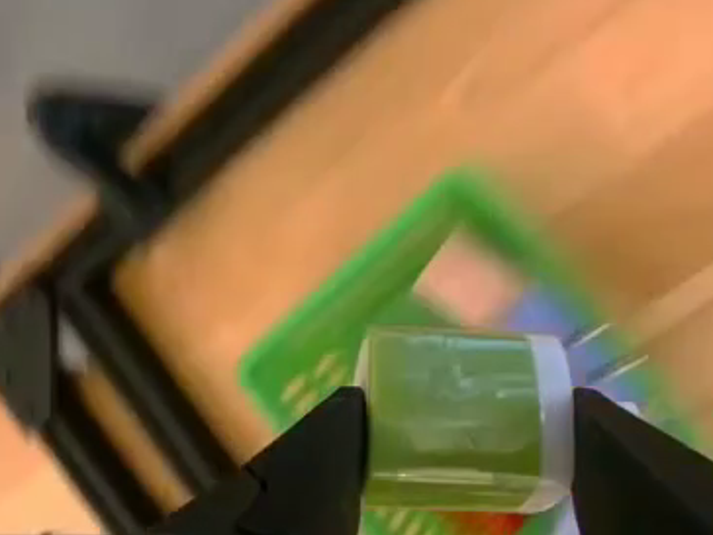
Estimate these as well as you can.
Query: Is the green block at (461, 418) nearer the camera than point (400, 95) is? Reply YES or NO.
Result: YES
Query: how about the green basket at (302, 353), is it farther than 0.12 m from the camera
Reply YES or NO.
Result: YES
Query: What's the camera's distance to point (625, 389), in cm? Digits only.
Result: 18.3
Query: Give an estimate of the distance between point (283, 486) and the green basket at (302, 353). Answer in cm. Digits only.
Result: 16.5
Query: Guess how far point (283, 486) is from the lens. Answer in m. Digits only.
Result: 0.069
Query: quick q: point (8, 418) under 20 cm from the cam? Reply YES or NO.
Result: NO
